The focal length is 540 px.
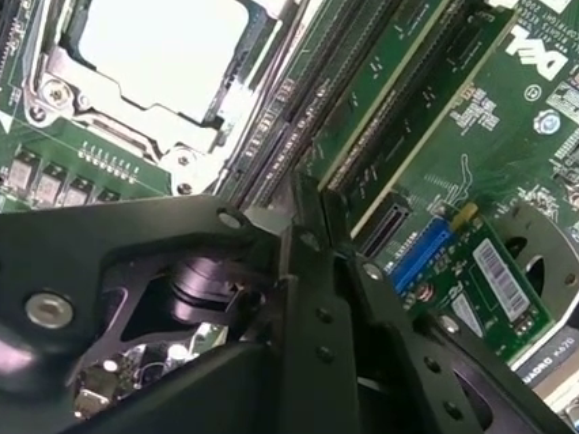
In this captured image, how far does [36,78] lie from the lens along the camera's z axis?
0.173 m

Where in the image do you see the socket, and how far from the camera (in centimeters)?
[177,21], 16.0 centimeters

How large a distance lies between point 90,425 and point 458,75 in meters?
0.127

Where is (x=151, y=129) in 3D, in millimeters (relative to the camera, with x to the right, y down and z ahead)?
(-46, -29, 178)

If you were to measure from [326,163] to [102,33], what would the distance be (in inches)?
3.23

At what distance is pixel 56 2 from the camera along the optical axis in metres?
0.162

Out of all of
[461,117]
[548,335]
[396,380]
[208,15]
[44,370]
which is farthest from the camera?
[461,117]

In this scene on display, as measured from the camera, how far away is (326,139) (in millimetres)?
182

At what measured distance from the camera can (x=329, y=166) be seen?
183 mm

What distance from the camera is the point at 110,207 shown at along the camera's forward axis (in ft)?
0.327

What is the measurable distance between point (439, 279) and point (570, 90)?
73 millimetres

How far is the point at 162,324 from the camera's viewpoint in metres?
0.113

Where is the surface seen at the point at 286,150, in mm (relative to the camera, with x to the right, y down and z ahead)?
(-1, -23, 185)

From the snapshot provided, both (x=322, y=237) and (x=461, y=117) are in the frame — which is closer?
(x=322, y=237)

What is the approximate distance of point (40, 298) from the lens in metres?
0.072

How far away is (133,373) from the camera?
23.0 centimetres

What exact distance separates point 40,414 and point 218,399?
0.93 inches

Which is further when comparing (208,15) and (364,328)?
(208,15)
